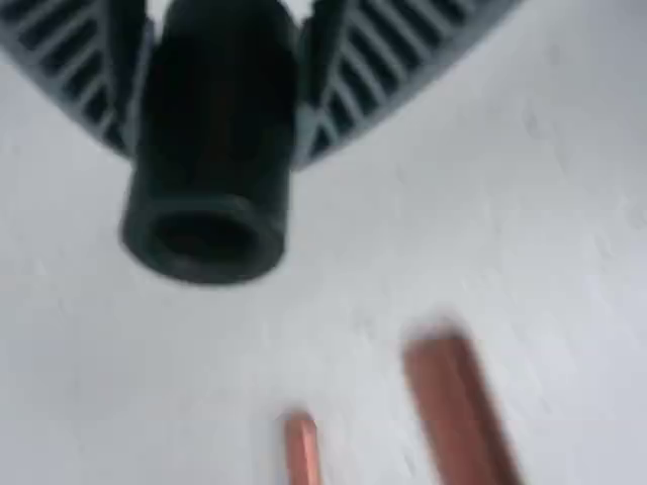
Operator: Say whether the black sleeve located at column 213, row 163 is located less than 14 cm from the camera that shot this. True or false?
Robot: True
Operator: I need to know which is nearer the camera, the spot at pixel column 219, row 244 or the spot at pixel column 367, row 420. Reply in plain English.
Robot: Of the spot at pixel column 219, row 244 and the spot at pixel column 367, row 420, the shallower in depth is the spot at pixel column 219, row 244.
Operator: Based on this photo, what's the distance between the black sleeve located at column 213, row 163 and the spot at pixel column 568, row 360? Reply in plain English.
Robot: The estimated distance from the spot at pixel column 568, row 360 to the black sleeve located at column 213, row 163 is 21.5 cm.
Operator: What's the depth of the spot at pixel column 540, row 417 in this frame? Reply in plain English.
Robot: From where the picture was taken, the spot at pixel column 540, row 417 is about 20.3 cm away.
Operator: Is the spot at pixel column 258, row 118 at a shallower depth than the spot at pixel column 568, row 360? True or false?
Robot: True
Operator: In terms of depth, which comes first from the camera: the spot at pixel column 257, row 106 or the spot at pixel column 206, row 468? Reply in plain English.
Robot: The nearer to the camera, of the spot at pixel column 257, row 106 and the spot at pixel column 206, row 468, is the spot at pixel column 257, row 106.
Operator: distance the spot at pixel column 206, row 468 and the spot at pixel column 258, row 118
Reply in plain English.
Robot: A string stretched from the spot at pixel column 206, row 468 to the spot at pixel column 258, row 118 would measure 19.5 cm.
